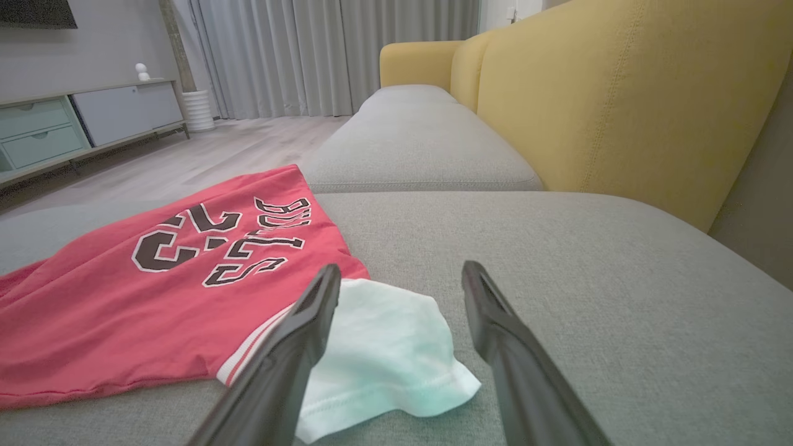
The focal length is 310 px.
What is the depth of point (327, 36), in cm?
317.0
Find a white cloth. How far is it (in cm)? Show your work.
Pixel: (386, 369)
Endpoints: (360, 279), (388, 410)
Span in pixels = √((388 − 360)² + (410 − 279)²) = 134 px
Real span ≈ 7.6 cm
Depth = focal length × real span / span in pixels = 310 × 7.6 / 134 = 17.6 cm
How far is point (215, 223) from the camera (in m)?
0.314
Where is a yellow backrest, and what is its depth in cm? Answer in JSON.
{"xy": [629, 84], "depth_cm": 46.9}
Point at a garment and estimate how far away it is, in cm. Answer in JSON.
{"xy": [147, 308], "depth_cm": 23.2}
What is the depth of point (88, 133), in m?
1.798
